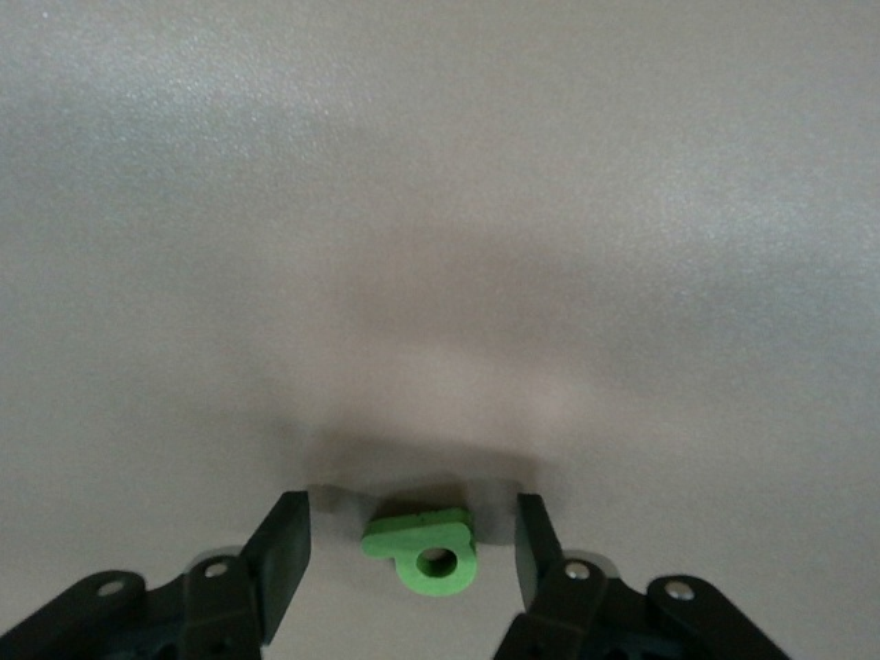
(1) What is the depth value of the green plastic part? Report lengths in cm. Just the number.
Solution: 15.8
